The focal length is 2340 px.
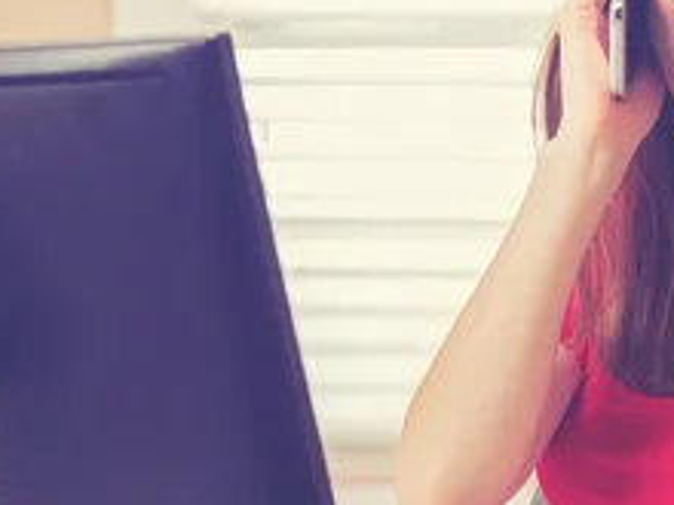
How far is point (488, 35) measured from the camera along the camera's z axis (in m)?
3.78

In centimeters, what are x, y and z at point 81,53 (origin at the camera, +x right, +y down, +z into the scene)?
(-12, -9, 108)

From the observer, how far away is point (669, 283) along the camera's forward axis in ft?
5.82

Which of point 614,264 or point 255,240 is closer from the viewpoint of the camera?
point 255,240

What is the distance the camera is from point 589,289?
1.80 metres

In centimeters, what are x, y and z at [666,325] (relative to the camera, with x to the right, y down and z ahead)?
(24, 5, 175)

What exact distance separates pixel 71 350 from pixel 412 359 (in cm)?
264

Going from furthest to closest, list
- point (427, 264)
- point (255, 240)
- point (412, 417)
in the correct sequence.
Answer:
1. point (427, 264)
2. point (412, 417)
3. point (255, 240)

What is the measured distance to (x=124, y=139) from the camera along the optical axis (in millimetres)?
1083

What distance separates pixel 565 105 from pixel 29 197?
74 centimetres

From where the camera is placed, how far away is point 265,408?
108 cm

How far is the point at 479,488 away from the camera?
1732 millimetres

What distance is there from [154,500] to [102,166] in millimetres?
167

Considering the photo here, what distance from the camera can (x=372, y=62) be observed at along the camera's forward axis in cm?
376

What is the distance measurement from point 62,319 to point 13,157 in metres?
0.08

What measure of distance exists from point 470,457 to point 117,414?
64 centimetres

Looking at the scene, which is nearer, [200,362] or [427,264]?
[200,362]

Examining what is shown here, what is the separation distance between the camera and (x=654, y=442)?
1.68 m

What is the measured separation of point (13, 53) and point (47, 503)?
0.76 feet

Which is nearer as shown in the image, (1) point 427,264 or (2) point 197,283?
(2) point 197,283

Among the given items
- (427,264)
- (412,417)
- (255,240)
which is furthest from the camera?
(427,264)

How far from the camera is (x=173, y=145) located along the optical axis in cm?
107

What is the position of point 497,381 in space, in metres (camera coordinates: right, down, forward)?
(0.12, 0.09, 1.72)
